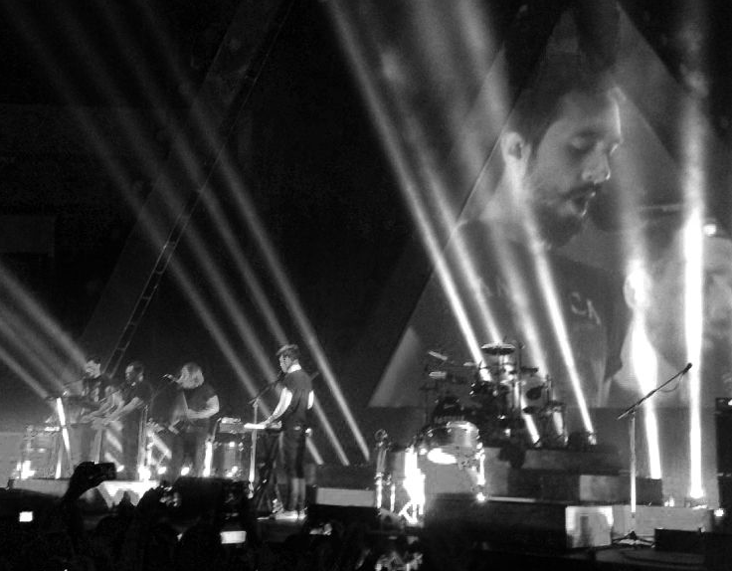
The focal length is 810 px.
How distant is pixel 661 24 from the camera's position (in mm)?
10328

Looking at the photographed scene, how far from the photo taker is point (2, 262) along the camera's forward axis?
1177 cm

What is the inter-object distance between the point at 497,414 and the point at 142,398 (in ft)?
13.8

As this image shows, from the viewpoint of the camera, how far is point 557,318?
10.7 m

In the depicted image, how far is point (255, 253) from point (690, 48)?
6.36 metres

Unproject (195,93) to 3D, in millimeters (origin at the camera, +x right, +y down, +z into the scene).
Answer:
(-2508, -2830, 11875)

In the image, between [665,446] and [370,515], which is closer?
[370,515]

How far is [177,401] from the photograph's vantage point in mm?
9289

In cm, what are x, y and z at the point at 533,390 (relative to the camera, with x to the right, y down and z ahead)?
(207, 130, 999)

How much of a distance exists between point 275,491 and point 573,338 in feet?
15.3

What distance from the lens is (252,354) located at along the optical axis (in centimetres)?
1149

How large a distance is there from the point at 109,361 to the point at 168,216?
228cm

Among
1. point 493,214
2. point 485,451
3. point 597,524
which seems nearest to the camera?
point 597,524

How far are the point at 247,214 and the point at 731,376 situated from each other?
264 inches

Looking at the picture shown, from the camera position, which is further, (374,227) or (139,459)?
(374,227)

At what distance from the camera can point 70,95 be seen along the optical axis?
11961mm

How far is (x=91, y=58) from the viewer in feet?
38.7

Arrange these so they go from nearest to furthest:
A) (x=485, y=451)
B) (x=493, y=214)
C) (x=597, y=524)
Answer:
1. (x=597, y=524)
2. (x=485, y=451)
3. (x=493, y=214)

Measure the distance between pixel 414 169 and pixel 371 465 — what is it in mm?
4210

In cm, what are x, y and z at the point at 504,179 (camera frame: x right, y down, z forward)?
(194, -148, 1130)

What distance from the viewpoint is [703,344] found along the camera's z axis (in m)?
9.61

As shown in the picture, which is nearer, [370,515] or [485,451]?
[370,515]

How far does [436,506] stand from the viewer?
6227 mm
